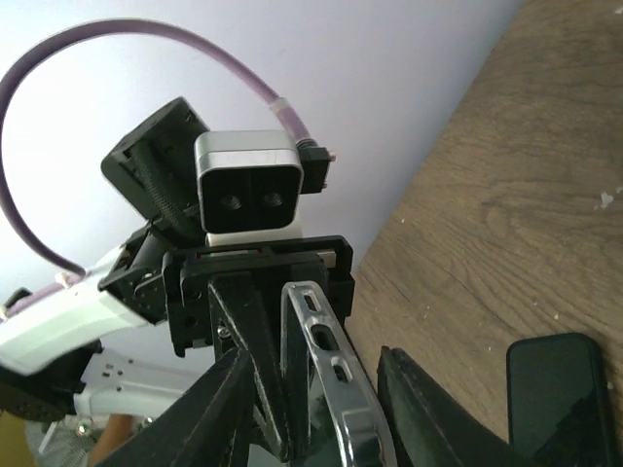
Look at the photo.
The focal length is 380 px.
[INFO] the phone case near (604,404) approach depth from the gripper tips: 12.2cm
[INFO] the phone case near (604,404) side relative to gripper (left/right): right
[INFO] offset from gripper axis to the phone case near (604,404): right by 20.7cm, down by 15.2cm
